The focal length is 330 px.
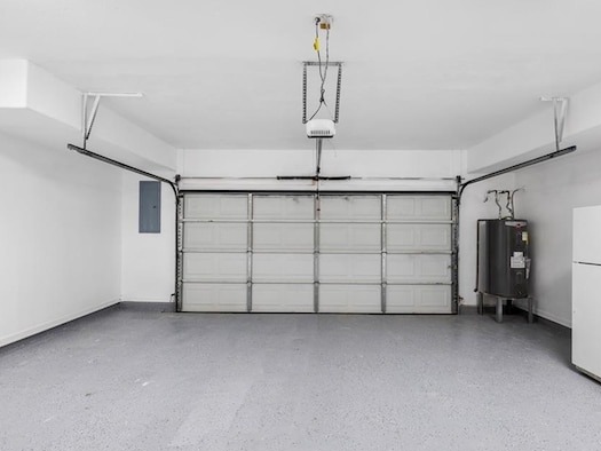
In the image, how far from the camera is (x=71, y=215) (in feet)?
14.7

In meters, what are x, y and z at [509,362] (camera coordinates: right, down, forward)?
(2.07, 1.35, 3.17)

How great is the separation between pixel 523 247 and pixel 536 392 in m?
2.48

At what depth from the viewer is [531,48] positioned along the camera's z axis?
85.7 inches

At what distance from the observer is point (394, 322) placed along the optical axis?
15.3 feet

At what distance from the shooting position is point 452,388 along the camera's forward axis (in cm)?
265

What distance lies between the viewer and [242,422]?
2214 mm

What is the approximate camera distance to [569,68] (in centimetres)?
243

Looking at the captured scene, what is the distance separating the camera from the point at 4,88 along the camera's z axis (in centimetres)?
261

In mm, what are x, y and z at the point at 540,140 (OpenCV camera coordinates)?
(2522, -894, 3360)

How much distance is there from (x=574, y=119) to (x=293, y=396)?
11.4 ft

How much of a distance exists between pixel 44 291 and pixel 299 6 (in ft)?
14.1

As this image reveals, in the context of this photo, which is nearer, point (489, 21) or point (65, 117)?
point (489, 21)

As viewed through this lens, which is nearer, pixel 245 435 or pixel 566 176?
pixel 245 435

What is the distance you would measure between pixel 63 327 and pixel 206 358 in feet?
7.54

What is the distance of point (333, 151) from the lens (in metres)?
5.22

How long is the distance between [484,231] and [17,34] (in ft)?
18.2

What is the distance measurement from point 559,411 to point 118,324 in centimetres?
490

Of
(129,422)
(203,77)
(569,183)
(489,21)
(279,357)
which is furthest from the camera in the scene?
(569,183)

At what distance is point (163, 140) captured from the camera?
15.8 feet

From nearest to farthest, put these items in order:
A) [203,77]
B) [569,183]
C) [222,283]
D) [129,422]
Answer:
[129,422], [203,77], [569,183], [222,283]

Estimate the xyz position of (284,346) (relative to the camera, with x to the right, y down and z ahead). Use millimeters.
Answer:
(-177, 1358, 3699)

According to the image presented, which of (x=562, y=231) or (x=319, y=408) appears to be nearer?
(x=319, y=408)
